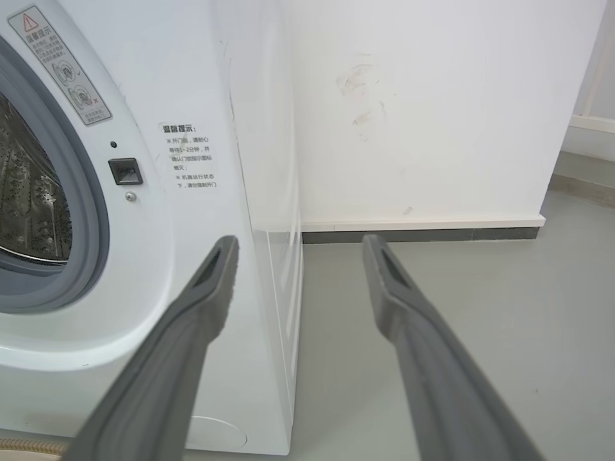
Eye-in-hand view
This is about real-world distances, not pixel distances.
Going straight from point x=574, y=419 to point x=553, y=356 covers 12.8 cm.
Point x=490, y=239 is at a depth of 94.0 cm.
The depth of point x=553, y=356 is 61.5 cm.
